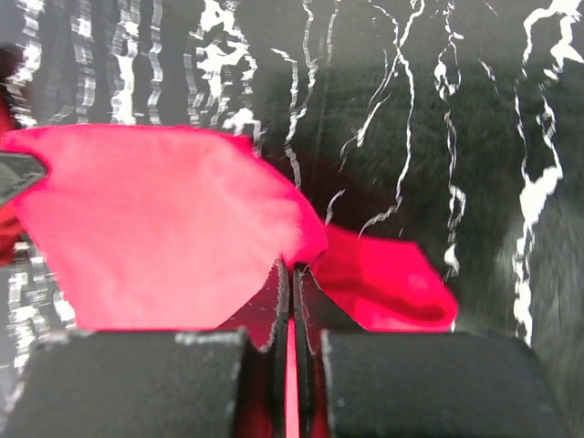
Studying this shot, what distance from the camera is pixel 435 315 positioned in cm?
19.3

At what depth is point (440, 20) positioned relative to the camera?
0.20m

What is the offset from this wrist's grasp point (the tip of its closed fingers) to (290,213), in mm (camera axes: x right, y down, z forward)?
(0, -23, 9)

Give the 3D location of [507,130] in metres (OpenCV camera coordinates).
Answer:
(0.112, -0.048, 0.186)

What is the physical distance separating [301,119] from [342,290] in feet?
0.38

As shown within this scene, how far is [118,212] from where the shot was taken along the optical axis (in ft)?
0.67

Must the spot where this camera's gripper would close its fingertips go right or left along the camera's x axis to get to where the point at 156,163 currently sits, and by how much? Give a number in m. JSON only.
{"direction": "left", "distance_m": 0.079}

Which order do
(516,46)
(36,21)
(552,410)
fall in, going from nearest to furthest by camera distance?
(552,410) → (516,46) → (36,21)

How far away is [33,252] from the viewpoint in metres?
0.40

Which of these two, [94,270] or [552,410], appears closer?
[552,410]

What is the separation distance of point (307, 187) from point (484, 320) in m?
0.13

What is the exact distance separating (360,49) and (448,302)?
0.520 ft

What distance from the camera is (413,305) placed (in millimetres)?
195

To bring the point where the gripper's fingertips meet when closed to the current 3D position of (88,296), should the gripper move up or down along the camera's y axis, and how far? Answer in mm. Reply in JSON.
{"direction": "down", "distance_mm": 23}

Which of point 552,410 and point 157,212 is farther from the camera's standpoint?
point 157,212

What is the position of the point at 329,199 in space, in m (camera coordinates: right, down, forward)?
(0.022, -0.015, 0.234)

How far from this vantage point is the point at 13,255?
16.56 inches

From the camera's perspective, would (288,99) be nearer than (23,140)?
No

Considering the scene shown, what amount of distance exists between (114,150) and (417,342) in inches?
8.49

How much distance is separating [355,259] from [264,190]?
0.07m

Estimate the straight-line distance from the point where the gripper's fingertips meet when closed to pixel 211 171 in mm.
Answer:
82

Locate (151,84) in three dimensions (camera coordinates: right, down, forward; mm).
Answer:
(-122, -117, 300)

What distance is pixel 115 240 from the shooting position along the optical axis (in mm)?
204

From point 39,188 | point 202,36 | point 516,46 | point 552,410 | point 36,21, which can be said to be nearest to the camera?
point 552,410

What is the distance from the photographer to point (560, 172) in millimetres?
177

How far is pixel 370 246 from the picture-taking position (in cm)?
21.3

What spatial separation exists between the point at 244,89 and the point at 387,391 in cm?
25.7
